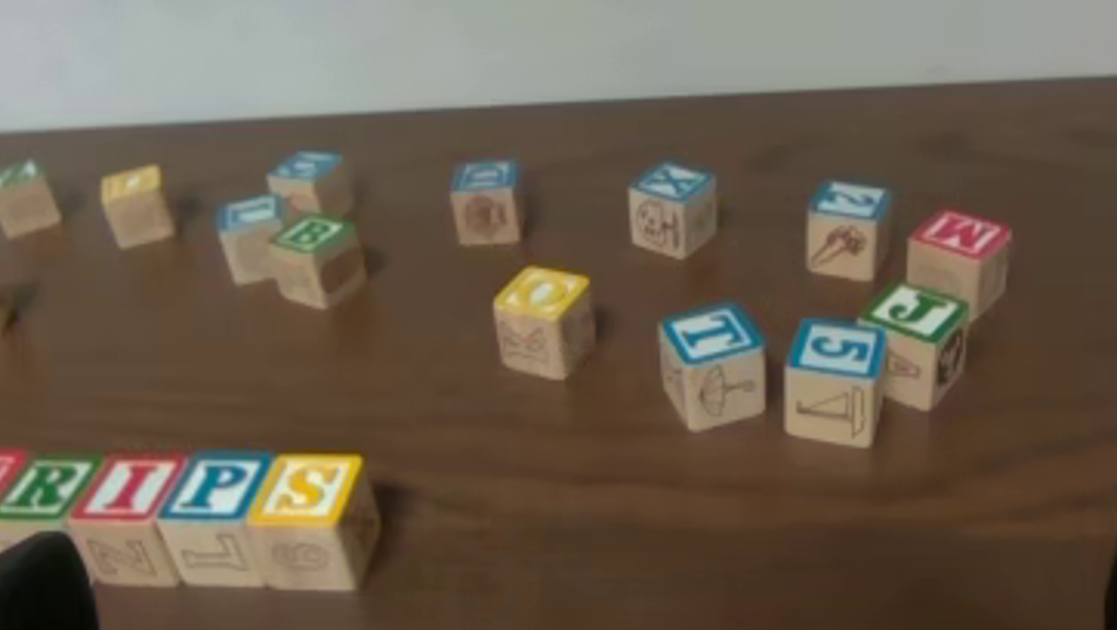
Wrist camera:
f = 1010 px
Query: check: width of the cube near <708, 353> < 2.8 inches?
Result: yes
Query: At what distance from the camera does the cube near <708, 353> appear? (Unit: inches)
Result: 13.8 inches
